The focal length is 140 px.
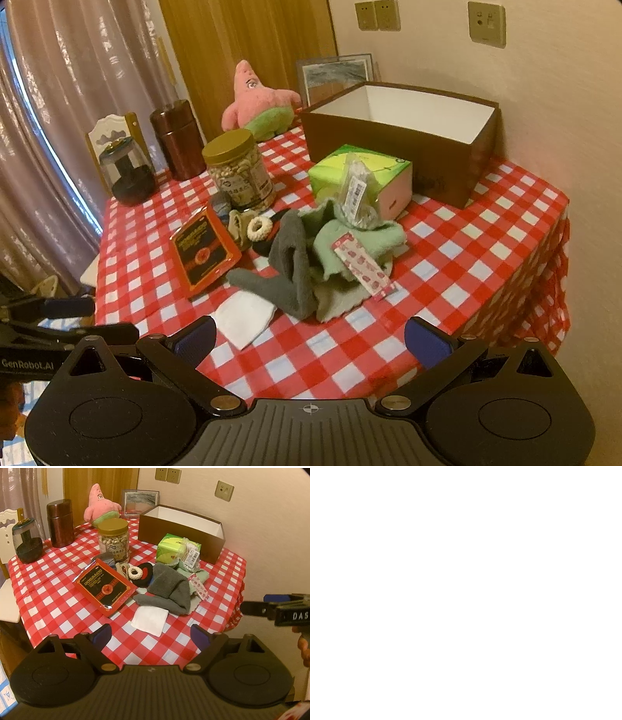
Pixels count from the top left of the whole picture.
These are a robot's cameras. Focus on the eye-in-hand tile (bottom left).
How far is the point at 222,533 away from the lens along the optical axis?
1.675 ft

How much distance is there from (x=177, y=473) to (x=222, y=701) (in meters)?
0.879

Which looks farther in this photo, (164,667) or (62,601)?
(62,601)

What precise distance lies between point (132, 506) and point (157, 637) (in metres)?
0.719

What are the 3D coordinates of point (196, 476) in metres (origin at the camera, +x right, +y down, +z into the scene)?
(0.233, -0.584, 0.537)

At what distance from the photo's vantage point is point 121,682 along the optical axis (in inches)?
1.90

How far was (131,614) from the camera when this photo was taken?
1.119ft

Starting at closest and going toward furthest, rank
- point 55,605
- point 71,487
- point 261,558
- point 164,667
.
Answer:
point 164,667
point 55,605
point 71,487
point 261,558

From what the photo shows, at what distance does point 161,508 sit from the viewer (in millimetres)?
672

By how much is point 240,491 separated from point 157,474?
486mm

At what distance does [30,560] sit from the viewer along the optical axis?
399 millimetres

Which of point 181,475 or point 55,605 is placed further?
point 181,475

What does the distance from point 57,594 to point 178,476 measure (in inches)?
31.17

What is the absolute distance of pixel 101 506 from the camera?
559mm

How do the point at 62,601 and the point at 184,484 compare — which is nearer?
the point at 62,601

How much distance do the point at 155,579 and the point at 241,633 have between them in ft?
2.826

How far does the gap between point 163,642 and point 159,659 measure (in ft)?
0.129

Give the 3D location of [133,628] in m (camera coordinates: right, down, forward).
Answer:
(-0.040, 0.084, 0.315)

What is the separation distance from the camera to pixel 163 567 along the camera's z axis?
37.2cm

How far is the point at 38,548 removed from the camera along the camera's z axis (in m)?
0.409

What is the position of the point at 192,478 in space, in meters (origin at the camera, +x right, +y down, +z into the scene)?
(0.216, -0.582, 0.559)

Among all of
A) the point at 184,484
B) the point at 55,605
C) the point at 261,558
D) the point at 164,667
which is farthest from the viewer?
the point at 184,484

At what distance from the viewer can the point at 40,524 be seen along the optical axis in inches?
38.59
